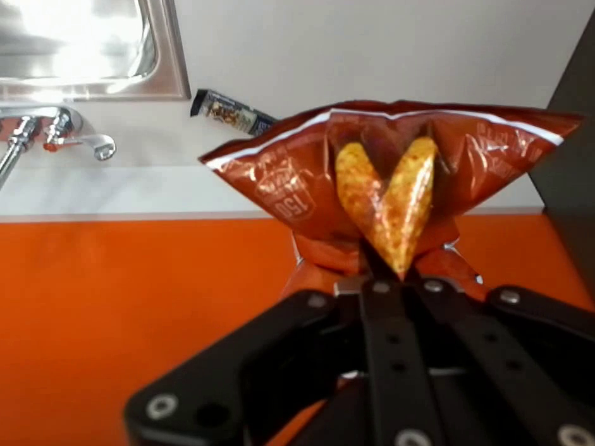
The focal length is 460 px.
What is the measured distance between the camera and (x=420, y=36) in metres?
0.613

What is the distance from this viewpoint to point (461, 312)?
4.47 inches

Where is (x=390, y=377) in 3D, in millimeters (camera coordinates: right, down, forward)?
(17, 29, 86)

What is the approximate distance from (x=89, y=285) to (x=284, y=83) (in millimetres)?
389

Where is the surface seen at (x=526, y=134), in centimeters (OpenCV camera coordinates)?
(7.0, -2.7, 14.1)

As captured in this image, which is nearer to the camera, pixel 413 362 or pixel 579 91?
pixel 413 362

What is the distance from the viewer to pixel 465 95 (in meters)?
0.685

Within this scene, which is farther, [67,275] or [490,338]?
[67,275]

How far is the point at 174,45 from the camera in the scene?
602mm

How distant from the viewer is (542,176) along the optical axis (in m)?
0.746

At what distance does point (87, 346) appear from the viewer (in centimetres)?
57.4

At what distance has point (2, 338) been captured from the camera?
0.579 meters

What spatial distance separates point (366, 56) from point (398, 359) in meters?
0.604

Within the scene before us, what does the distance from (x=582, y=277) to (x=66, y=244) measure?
2.441ft

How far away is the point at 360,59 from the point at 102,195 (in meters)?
0.442

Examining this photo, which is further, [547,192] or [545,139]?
[547,192]

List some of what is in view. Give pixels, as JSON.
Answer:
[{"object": "crinkly orange-red plastic-film snack packet", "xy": [385, 162]}]

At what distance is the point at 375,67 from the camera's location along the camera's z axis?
64.6 cm
